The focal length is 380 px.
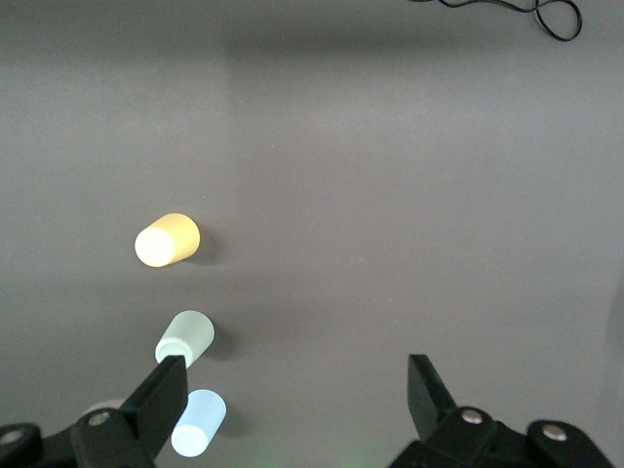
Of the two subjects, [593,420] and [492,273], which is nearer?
[492,273]

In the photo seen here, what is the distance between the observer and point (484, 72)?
557mm

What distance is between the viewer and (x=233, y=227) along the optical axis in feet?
1.988

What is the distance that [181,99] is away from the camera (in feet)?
1.862

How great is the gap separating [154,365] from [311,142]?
1.528ft

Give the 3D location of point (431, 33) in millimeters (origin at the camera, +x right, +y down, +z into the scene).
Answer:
(171, -295, 548)

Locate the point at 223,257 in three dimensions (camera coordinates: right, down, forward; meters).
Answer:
(-0.148, 0.037, 0.616)

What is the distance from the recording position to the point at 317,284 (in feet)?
2.044

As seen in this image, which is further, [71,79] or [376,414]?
[376,414]

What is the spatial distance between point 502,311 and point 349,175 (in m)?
0.345

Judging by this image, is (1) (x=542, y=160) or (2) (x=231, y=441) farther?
(2) (x=231, y=441)

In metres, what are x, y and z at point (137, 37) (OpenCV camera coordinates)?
(-0.261, -0.292, 0.551)

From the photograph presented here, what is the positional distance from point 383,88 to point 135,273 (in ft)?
1.622

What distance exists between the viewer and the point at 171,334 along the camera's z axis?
0.566 meters

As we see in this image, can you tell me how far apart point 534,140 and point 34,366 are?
914 mm

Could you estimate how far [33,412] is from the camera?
673 millimetres

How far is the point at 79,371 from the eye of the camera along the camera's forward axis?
65.7cm

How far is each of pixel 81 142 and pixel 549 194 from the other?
0.738 m

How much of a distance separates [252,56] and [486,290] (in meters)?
0.523

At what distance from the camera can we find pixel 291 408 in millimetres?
669

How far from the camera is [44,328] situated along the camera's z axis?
642mm
